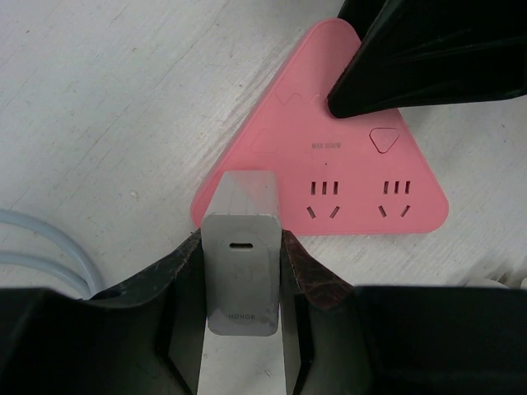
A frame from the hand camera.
Operator: How much is the width of the small white plug?
Robot: Something like 0.027 m.
Operator: Say the depth of the pink triangular socket block at pixel (356, 176).
Robot: 0.178 m, roughly.
Operator: Please report the distance between the lens and the small white plug.
Robot: It's 0.114 m away.
Operator: Length of the small white plug?
Robot: About 0.076 m.
